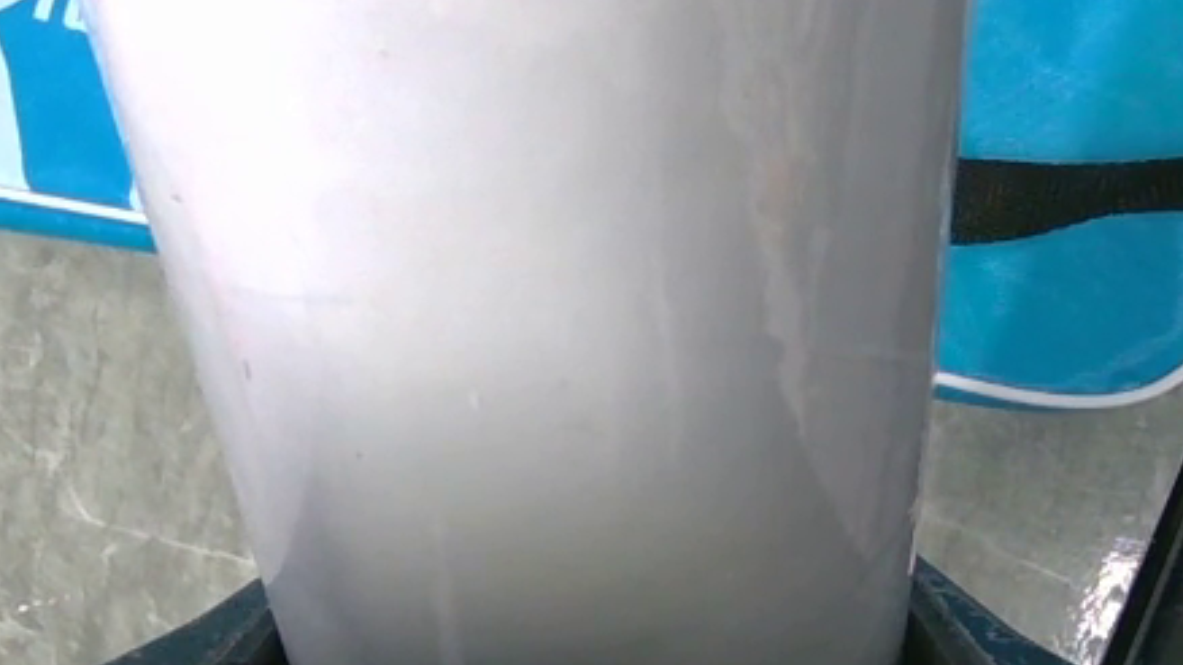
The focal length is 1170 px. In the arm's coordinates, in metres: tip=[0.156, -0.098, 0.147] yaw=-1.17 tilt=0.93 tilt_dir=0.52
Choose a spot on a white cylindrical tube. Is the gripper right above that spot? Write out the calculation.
White cylindrical tube: pixel (525, 14)
Spot straight below the gripper: (629, 563)
Offset right in the picture ≈ 0.012 m, after correcting for the viewing angle (in raw pixels, the point is left of the landing spot)
Offset up in the picture ≈ 0.035 m
Picture right, in the arm's axes = (cos(yaw), sin(yaw)) = (cos(-1.17), sin(-1.17)) = (0.390, -0.921)
Picture up, in the arm's axes = (-sin(yaw), cos(yaw)) = (0.921, 0.390)
Move = offset right × picture right + offset up × picture up = 0.012 × (0.390, -0.921) + 0.035 × (0.921, 0.390) = (0.037, 0.003) m
Goal = tip + move = (0.156, -0.098) + (0.037, 0.003) = (0.193, -0.095) m
Length of the move = √(0.037² + 0.003²) = 0.037 m
Lined up (within 0.02 m)? 0.037 ≥ 0.02, so no
